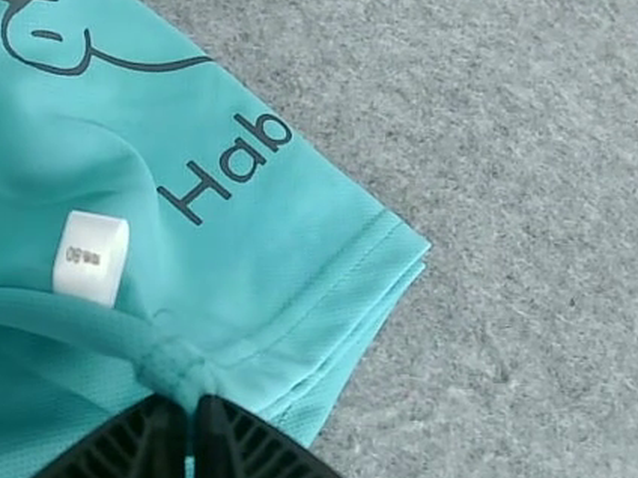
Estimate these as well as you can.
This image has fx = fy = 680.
1. Please tell me the depth of the spot at pixel (214, 125) as seen from the camera.
A. 0.046 meters B. 0.200 meters C. 0.096 meters D. 0.022 meters
B
2. What's the length of the vector from the white label at pixel (92, 256) to the spot at pixel (378, 176)?
A. 0.131 meters B. 0.265 meters C. 0.065 meters D. 0.533 meters
A
3. Tell me the distance from the camera to the white label at pixel (92, 256).
A. 0.266 meters B. 0.476 meters C. 0.852 meters D. 0.149 meters
D
4. What distance separates the spot at pixel (578, 158) from the camera?
A. 1.624 meters B. 0.525 meters C. 0.924 meters D. 0.299 meters
D
